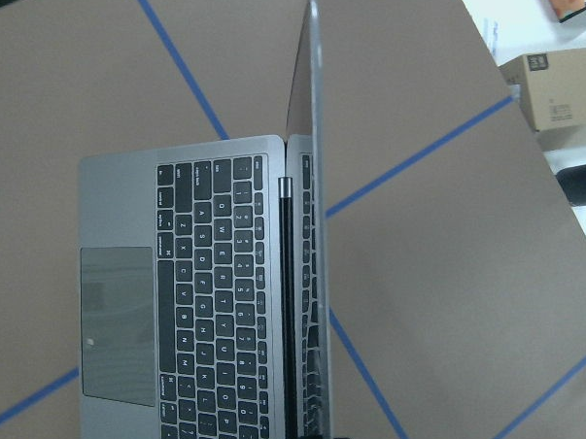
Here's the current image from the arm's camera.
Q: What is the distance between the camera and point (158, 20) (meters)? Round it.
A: About 0.54 meters
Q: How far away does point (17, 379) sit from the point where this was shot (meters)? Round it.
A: About 0.49 meters
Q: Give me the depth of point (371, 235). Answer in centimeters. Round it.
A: About 60 centimeters
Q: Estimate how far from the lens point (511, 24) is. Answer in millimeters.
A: About 967 millimeters
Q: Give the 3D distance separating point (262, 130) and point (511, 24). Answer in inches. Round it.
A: About 28 inches
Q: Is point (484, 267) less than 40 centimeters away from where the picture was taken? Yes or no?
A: No
